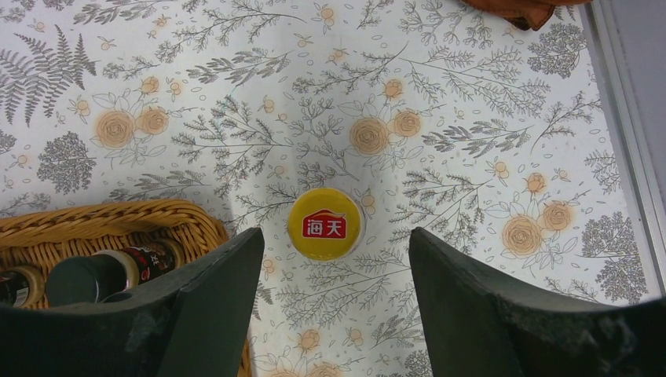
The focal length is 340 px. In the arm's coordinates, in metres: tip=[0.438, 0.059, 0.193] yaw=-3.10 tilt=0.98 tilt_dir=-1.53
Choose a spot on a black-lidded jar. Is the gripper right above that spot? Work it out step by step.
Black-lidded jar: pixel (86, 278)
Where the gripper would land: (334, 233)
Offset right in the image ~ -0.161 m
Offset up in the image ~ -0.029 m
Image right, in the arm's axes = (cos(yaw), sin(yaw)) = (cos(-3.10), sin(-3.10)) = (-0.999, -0.042)
Image up, in the arm's axes = (-sin(yaw), cos(yaw)) = (0.042, -0.999)
Move = offset right * image right + offset up * image up = -0.161 * (-0.999, -0.042) + (-0.029) * (0.042, -0.999) = (0.160, 0.036) m
Goal = tip + move = (0.438, 0.059) + (0.160, 0.036) = (0.598, 0.095) m
Distance to move = sqrt(0.160**2 + 0.036**2) = 0.164 m
Lined up (within 0.02 m)? 0.164 >= 0.02, so no
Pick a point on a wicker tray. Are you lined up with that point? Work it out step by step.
Wicker tray: pixel (45, 237)
Where the gripper would land: (334, 233)
Offset right in the image ~ -0.264 m
Offset up in the image ~ -0.004 m
Image right, in the arm's axes = (cos(yaw), sin(yaw)) = (cos(-3.10), sin(-3.10)) = (-0.999, -0.042)
Image up, in the arm's axes = (-sin(yaw), cos(yaw)) = (0.042, -0.999)
Move = offset right * image right + offset up * image up = -0.264 * (-0.999, -0.042) + (-0.004) * (0.042, -0.999) = (0.264, 0.015) m
Goal = tip + move = (0.438, 0.059) + (0.264, 0.015) = (0.702, 0.074) m
Distance to move = sqrt(0.264**2 + 0.015**2) = 0.264 m
Lined up (within 0.02 m)? 0.264 >= 0.02, so no
